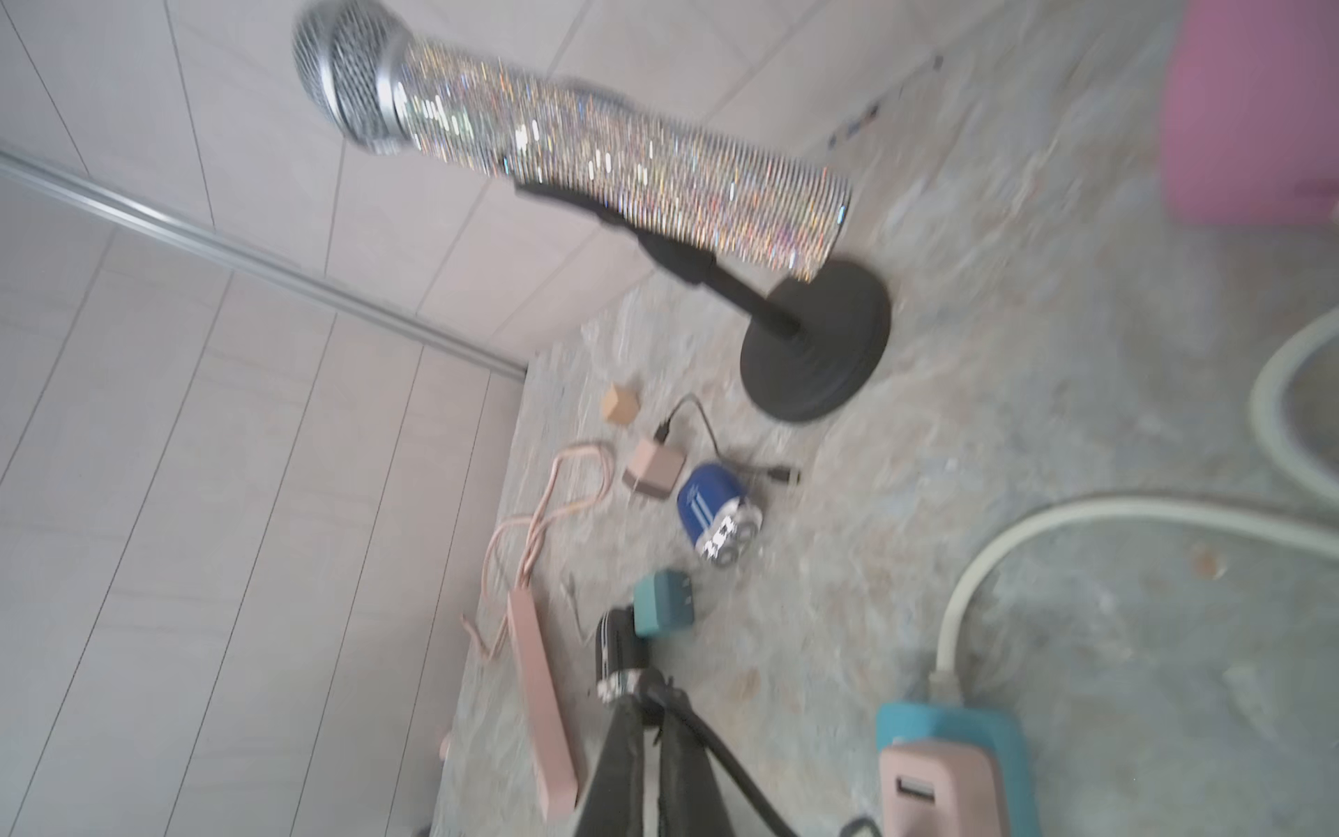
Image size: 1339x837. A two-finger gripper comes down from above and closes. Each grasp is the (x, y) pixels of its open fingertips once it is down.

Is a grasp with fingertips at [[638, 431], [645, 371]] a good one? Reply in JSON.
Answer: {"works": false, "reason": "slips"}

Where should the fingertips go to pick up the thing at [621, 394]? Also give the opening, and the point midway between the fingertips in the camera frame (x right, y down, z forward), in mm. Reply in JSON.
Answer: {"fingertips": [[624, 437], [630, 379]], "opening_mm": 65, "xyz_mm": [-24, -36, 520]}

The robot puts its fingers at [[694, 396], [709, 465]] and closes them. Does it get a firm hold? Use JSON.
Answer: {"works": false, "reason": "misses"}

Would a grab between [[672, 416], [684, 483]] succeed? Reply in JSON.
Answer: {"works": true}

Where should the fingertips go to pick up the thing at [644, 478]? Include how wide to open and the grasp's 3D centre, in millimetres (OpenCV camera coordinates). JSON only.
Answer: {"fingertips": [[646, 499], [691, 431]], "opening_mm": 75, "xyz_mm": [18, 20, 425]}

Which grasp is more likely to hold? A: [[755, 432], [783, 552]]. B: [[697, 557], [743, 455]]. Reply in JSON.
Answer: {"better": "B", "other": "slips"}

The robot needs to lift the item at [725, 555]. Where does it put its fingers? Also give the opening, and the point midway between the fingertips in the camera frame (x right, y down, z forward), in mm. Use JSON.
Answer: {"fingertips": [[725, 453], [750, 568]], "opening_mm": 89, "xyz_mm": [66, 45, 352]}

